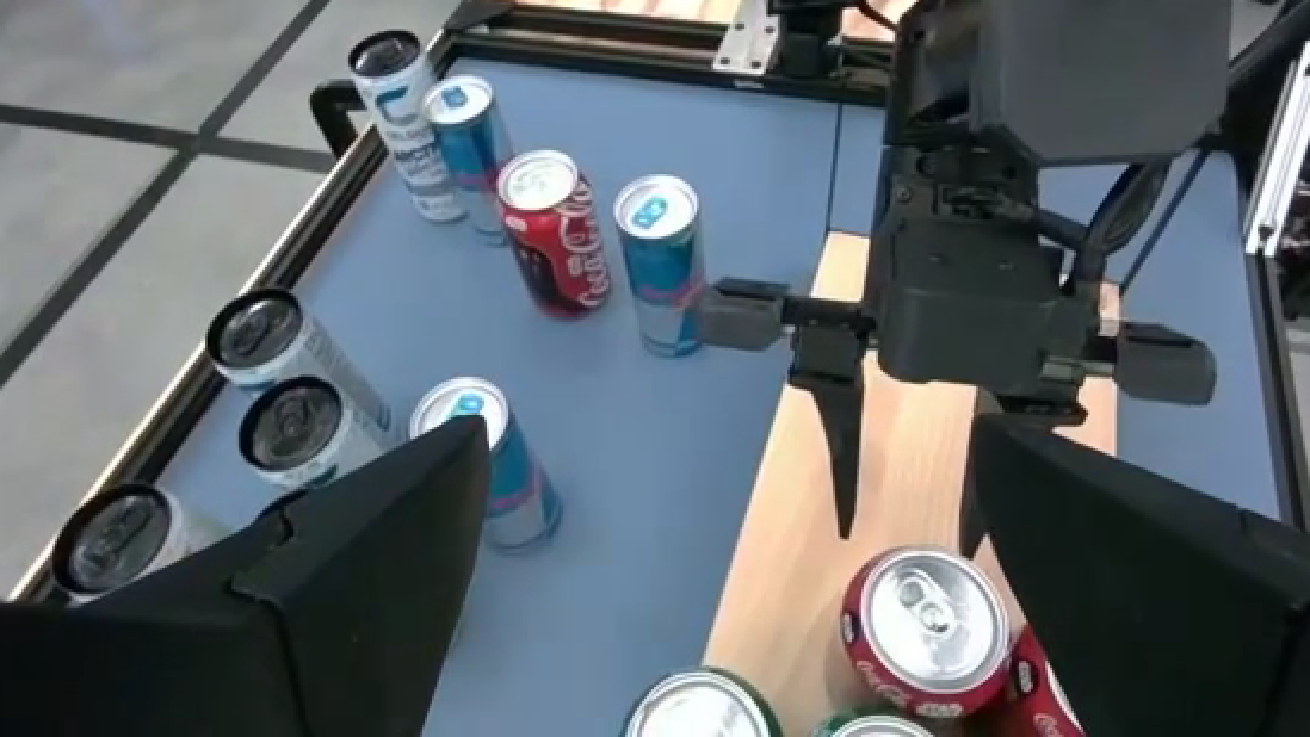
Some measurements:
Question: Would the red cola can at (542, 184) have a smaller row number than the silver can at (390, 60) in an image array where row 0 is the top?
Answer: no

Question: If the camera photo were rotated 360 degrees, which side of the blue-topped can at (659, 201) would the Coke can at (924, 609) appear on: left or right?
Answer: right

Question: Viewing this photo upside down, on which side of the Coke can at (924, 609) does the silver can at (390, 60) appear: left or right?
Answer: right

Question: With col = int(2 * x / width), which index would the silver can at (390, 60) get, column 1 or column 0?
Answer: column 0

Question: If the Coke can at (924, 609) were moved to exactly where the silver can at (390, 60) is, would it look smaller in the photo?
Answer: yes

